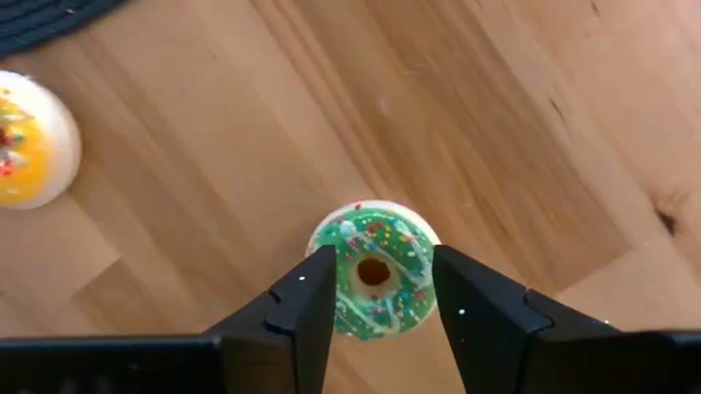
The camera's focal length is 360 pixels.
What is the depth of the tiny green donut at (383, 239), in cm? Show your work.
Actual size ≈ 4.7 cm
Edge pixels: (356, 203), (404, 331)
Apparent size = √((404 - 356)² + (331 - 203)²) = 137 px
Depth = focal length × actual size / apparent size = 360 × 4.7 / 137 = 12.4 cm
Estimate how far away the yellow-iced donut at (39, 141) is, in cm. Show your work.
Actual size ≈ 4.3 cm
Edge pixels: (39, 85), (39, 205)
Apparent size = 205 - 85 = 120 px
Depth = focal length × actual size / apparent size = 360 × 4.3 / 120 = 12.9 cm
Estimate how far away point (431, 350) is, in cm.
14.6
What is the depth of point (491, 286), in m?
0.08
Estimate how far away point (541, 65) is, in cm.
12.4
